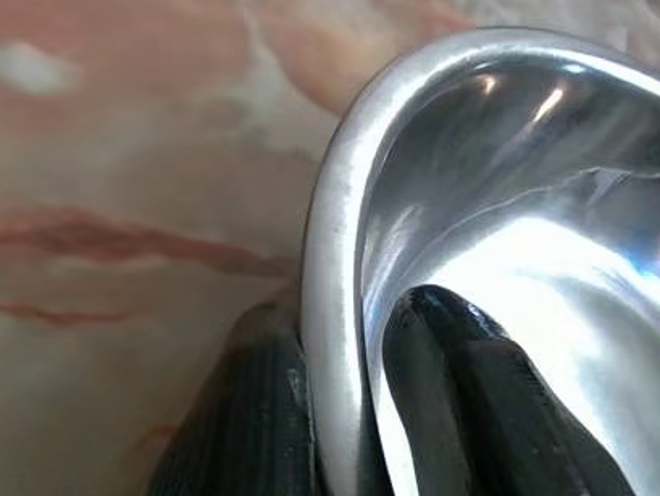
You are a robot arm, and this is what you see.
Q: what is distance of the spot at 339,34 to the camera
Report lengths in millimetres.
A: I'd estimate 211 millimetres.
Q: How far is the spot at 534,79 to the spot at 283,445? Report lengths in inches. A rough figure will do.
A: Straight line: 4 inches.
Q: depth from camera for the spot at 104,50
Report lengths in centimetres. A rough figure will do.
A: That's 17 centimetres.
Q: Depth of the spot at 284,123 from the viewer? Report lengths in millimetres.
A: Roughly 176 millimetres from the viewpoint.
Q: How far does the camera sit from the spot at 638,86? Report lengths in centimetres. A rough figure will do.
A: Depth: 16 centimetres.
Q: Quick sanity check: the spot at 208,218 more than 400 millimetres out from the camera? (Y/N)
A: N.
